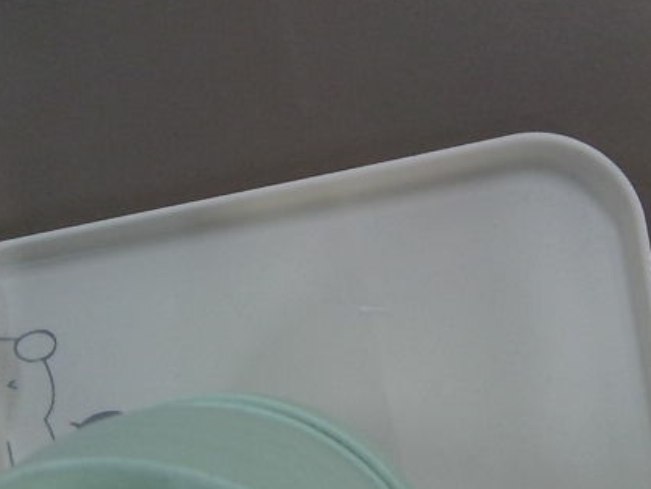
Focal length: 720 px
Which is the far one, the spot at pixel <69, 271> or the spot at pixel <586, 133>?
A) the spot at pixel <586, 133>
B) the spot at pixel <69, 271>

B) the spot at pixel <69, 271>

